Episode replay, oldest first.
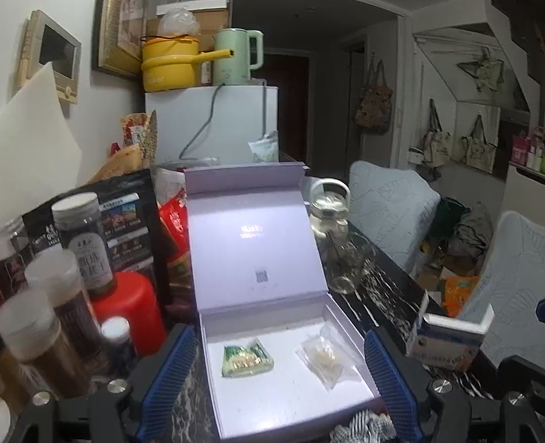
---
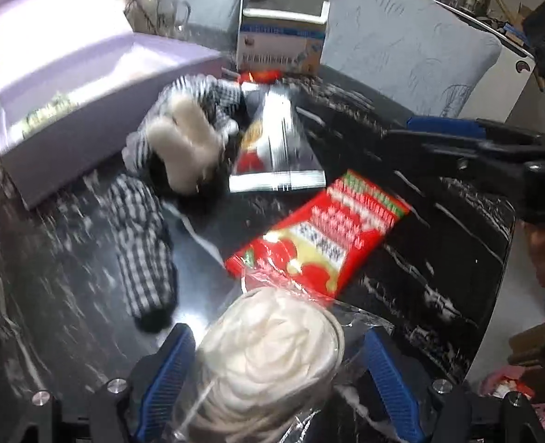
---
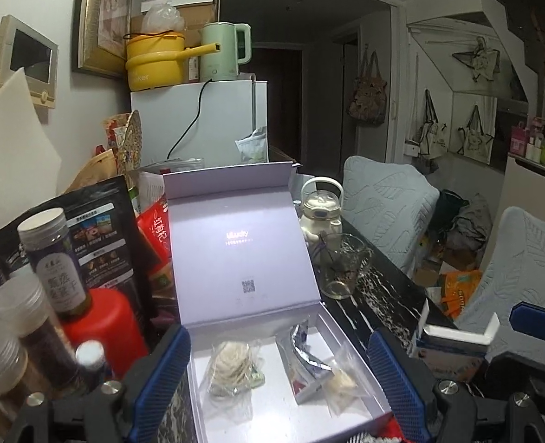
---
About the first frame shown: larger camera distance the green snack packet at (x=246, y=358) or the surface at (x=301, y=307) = surface at (x=301, y=307)
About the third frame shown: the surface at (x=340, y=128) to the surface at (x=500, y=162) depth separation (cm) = 118.7
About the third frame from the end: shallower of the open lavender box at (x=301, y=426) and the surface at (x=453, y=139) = open lavender box at (x=301, y=426)
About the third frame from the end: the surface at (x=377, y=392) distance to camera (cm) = 32.3
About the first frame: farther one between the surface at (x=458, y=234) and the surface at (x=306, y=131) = surface at (x=306, y=131)
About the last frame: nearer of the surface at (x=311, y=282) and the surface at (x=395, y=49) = surface at (x=311, y=282)
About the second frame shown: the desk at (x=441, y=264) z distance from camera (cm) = 18.4
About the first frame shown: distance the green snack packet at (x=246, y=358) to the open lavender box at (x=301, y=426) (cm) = 15.4
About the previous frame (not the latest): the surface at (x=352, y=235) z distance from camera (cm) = 17.6
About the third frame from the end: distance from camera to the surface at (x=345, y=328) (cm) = 41.5
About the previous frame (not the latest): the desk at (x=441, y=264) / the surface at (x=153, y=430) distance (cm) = 20.5
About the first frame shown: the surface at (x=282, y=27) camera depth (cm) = 253.9
